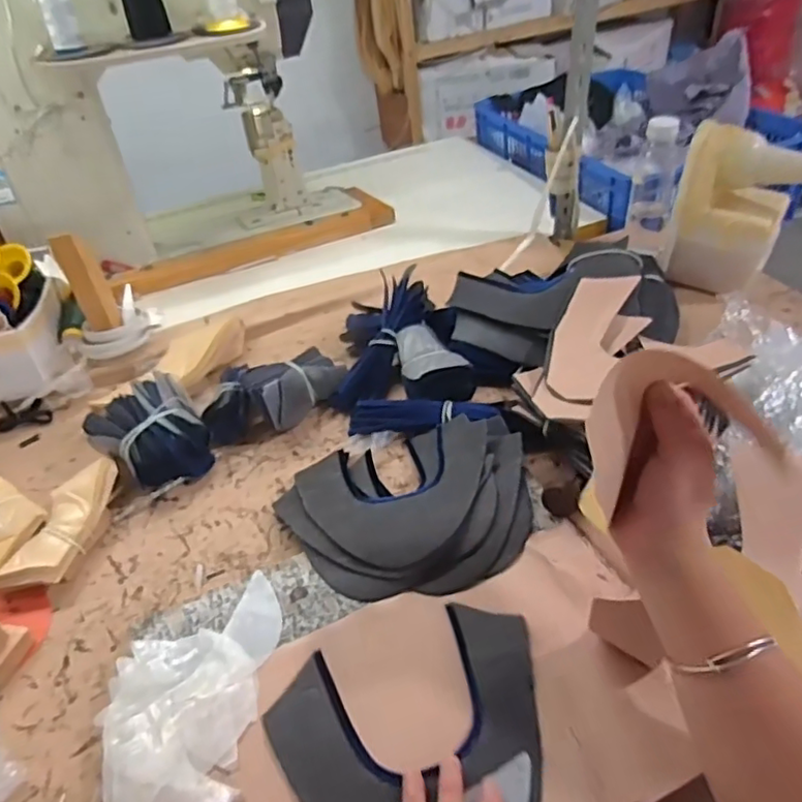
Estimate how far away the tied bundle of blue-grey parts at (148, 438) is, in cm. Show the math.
Opposite edges: (132, 382), (199, 478)
True span ≈ 13.0 cm
Apparent span = √((199 - 132)² + (478 - 382)²) = 117 px
Focal length ≈ 620 px
Depth = focal length × true span / apparent span = 620 × 13.0 / 117 = 68.9 cm
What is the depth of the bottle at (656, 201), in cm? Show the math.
Opposite edges: (664, 115), (645, 253)
True span ≈ 20.5 cm
Apparent span = √((664 - 645)² + (253 - 115)²) = 139 px
Depth = focal length × true span / apparent span = 620 × 20.5 / 139 = 91.4 cm
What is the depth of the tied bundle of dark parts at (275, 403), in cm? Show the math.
Opposite edges: (202, 413), (345, 377)
True span ≈ 17.6 cm
Apparent span = √((345 - 202)² + (413 - 377)²) = 147 px
Depth = focal length × true span / apparent span = 620 × 17.6 / 147 = 74.2 cm
